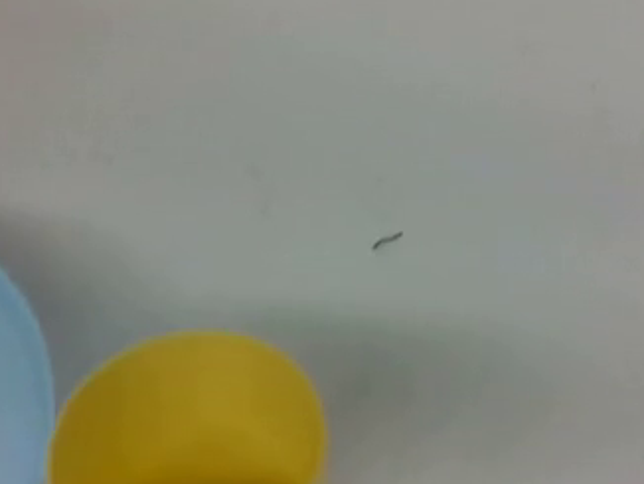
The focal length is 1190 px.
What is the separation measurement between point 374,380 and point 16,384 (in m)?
0.13

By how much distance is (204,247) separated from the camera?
489 mm

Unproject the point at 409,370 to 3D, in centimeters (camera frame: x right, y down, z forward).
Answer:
(3.3, 4.8, 44.0)

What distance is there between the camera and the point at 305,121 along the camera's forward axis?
0.53 m

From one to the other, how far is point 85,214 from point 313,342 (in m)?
0.12

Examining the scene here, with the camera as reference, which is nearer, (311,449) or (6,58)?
(311,449)

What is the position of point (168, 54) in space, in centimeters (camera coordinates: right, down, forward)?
(-7.2, -8.9, 56.6)

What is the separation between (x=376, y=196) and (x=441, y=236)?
35 mm

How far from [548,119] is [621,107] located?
0.03 metres

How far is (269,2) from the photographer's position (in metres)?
0.58

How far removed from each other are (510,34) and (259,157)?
13.0 cm

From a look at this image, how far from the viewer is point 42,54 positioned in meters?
0.57

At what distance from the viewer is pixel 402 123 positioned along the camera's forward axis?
1.714 feet

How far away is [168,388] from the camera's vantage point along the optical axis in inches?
14.04

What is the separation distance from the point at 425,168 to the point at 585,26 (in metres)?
0.11

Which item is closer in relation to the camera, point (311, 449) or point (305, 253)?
point (311, 449)

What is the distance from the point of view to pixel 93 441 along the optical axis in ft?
1.12

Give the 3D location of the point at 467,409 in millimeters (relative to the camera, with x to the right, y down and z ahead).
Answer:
(52, 60, 425)

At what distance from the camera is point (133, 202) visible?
1.669 ft

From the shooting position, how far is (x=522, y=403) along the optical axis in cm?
42.5
